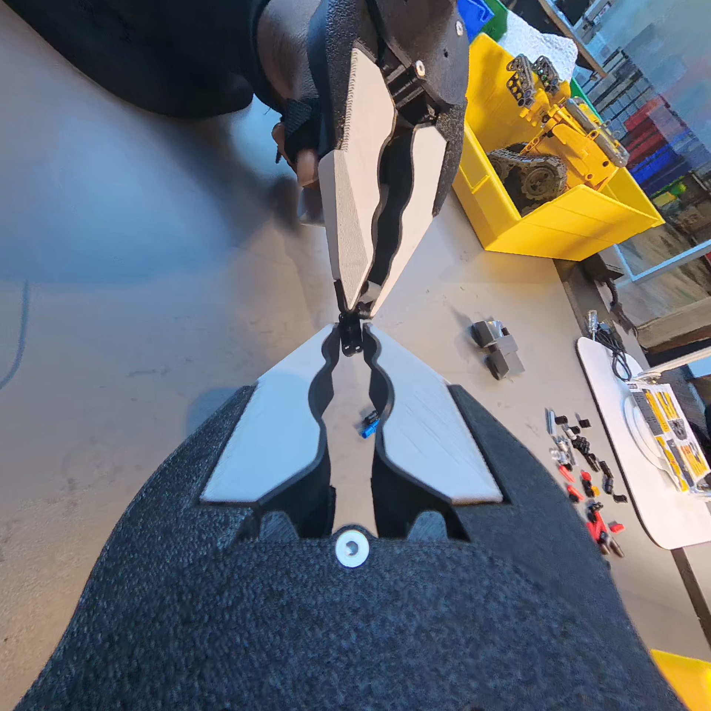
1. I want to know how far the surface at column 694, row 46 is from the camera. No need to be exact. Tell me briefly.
About 127 in from the camera.
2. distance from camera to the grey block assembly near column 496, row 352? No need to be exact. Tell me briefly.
Somewhere near 10 in.
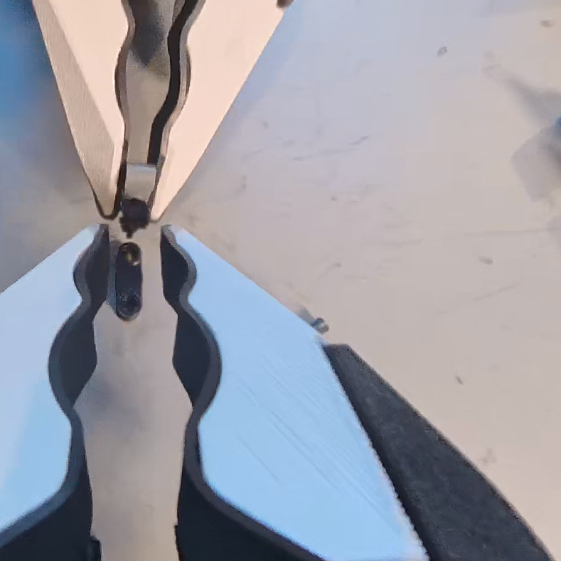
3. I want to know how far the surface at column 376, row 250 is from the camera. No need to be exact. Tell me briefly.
About 8 in from the camera.
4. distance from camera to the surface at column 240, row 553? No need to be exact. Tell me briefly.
Somewhere near 3 in.
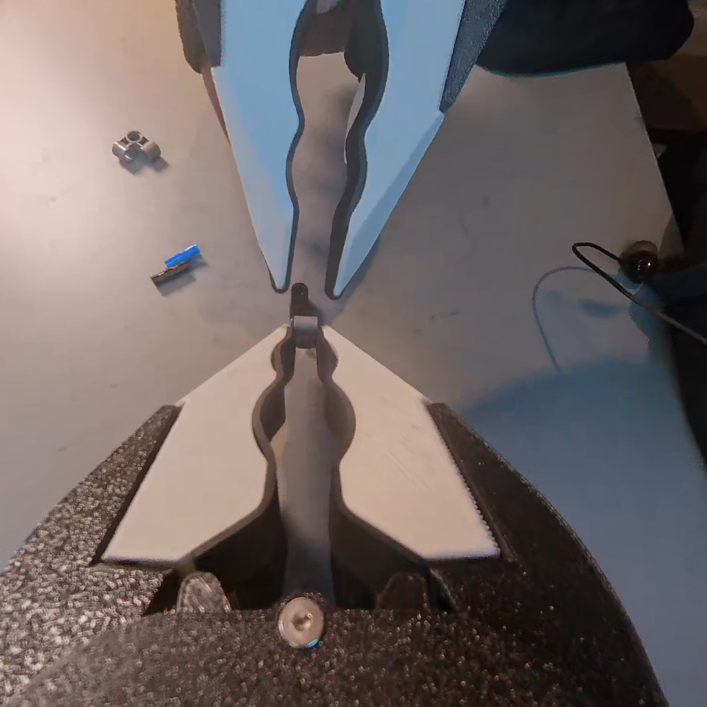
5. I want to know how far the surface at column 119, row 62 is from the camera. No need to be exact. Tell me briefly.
About 8 in from the camera.
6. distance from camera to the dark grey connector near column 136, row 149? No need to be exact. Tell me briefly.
Somewhere near 7 in.
